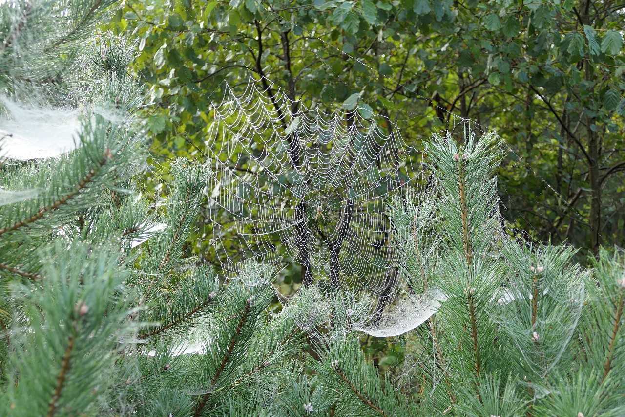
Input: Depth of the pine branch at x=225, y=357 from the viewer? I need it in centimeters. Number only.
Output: 95
